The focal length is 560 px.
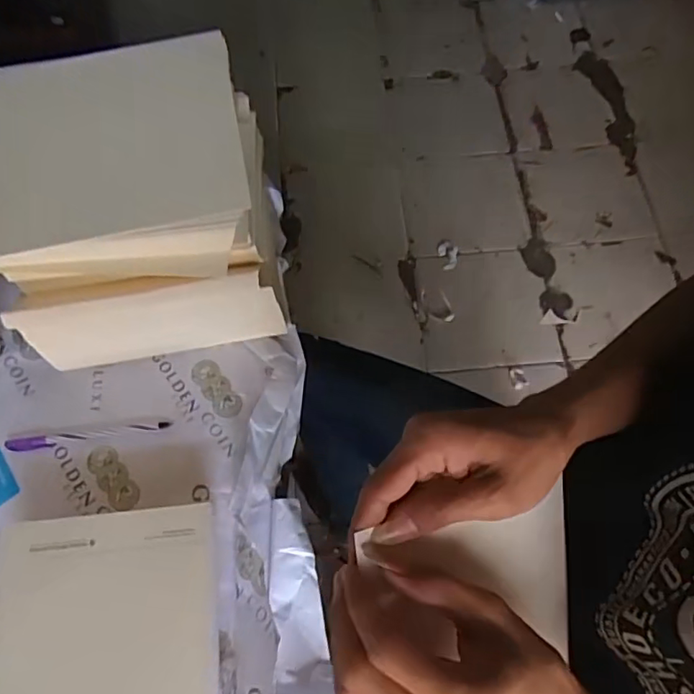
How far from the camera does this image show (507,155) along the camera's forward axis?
150.5cm

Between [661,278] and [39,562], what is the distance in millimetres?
1395

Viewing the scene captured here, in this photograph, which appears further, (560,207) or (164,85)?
(560,207)

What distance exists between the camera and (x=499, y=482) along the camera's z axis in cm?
28.0

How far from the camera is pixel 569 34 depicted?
1.758m

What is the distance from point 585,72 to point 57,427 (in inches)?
70.58

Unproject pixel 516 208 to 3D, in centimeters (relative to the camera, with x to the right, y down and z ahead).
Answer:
(46.7, -38.0, 156.4)

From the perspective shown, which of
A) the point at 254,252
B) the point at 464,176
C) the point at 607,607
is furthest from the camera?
the point at 464,176

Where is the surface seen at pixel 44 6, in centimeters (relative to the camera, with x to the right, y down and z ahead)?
(-68.4, -76.7, 131.1)

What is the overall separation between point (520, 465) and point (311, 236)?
1.313 meters

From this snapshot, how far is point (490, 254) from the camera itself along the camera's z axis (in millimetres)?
1356

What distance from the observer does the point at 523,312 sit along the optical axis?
1.306 metres

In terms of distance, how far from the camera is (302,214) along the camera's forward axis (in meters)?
1.503

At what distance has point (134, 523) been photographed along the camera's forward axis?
41.2cm

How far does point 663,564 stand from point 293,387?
33.2 cm

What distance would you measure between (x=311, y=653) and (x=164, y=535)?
0.162 meters

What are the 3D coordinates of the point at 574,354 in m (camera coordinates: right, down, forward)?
(0.516, 0.018, 1.263)

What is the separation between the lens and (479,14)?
174.6 centimetres

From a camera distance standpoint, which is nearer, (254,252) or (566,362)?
(254,252)

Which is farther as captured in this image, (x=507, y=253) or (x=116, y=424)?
(x=507, y=253)

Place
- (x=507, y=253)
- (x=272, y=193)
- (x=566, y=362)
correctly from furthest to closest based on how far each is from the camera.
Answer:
(x=507, y=253) > (x=566, y=362) > (x=272, y=193)

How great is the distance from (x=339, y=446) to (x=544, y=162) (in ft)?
3.741

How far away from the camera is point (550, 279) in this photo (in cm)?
134.7
